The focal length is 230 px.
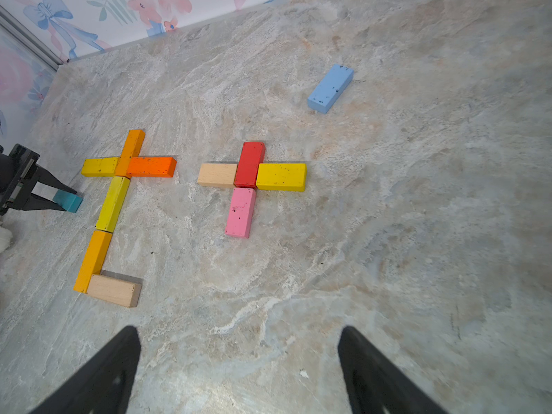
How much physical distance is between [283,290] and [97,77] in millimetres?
629

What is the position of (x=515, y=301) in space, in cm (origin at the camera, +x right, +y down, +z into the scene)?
(20.3, 7.5, 23.5)

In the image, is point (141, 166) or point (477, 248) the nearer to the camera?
point (477, 248)

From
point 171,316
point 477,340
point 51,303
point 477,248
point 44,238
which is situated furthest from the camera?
point 44,238

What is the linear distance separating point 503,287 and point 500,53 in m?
0.247

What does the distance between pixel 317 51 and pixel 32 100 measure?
30.75 inches

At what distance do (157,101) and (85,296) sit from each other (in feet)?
1.128

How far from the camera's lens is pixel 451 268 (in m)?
0.251

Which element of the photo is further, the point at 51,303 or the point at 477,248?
the point at 51,303

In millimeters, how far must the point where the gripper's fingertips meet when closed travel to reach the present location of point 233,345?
198

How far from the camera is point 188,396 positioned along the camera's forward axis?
0.831ft

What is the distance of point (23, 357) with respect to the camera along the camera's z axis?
31.1cm

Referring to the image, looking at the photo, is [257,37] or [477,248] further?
[257,37]

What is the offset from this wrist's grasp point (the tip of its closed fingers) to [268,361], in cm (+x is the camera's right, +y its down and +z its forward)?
(0.4, 10.5, 15.7)

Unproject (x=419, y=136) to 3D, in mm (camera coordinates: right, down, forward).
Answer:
(162, -76, 298)

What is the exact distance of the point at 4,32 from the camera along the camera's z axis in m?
0.494

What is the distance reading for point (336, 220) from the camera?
286 millimetres

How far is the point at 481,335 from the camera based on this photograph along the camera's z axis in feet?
0.756

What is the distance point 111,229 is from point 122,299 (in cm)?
11.5

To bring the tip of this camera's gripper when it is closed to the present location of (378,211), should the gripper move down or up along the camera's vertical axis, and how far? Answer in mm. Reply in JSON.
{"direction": "up", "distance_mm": 46}

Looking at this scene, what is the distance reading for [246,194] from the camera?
0.997 ft

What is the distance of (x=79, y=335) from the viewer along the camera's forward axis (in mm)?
303

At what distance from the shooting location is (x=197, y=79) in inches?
16.35

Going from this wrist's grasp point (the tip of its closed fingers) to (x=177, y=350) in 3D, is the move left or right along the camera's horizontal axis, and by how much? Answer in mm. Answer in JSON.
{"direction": "left", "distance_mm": 109}

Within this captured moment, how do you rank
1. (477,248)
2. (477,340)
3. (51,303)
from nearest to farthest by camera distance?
(477,340) < (477,248) < (51,303)

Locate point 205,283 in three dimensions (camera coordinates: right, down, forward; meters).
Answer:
(-0.093, 0.092, 0.291)

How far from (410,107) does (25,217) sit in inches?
27.69
